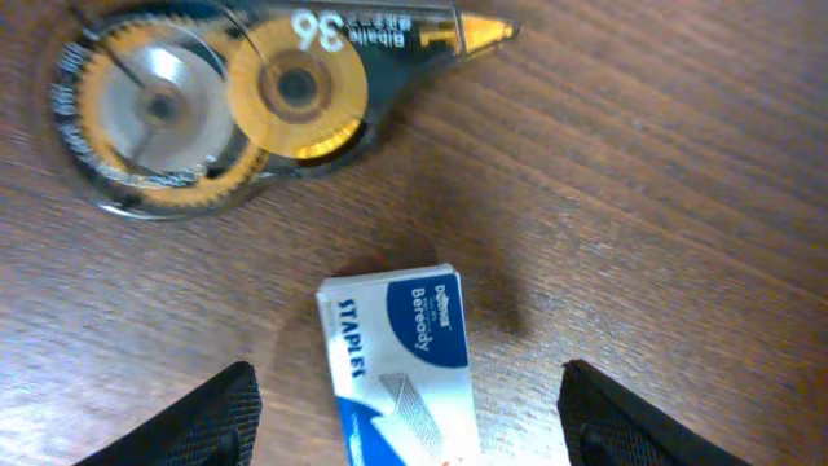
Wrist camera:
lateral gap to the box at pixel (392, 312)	left by 0.4 cm
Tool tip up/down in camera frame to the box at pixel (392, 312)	up
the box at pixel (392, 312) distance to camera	8.9 cm
